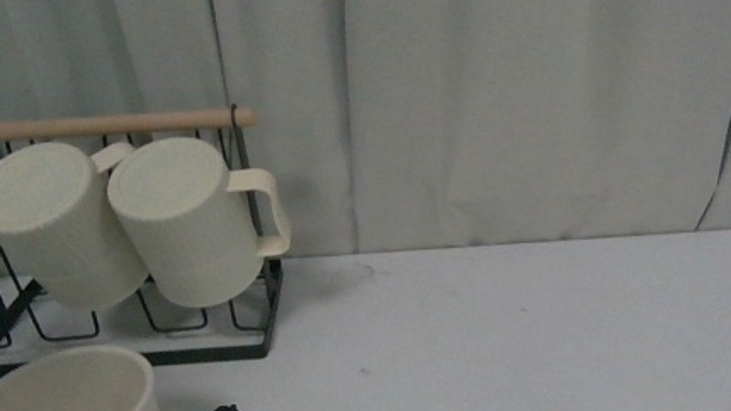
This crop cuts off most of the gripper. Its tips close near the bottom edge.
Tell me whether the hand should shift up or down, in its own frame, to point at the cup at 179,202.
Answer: Down.
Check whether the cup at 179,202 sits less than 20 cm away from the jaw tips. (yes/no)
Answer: No.
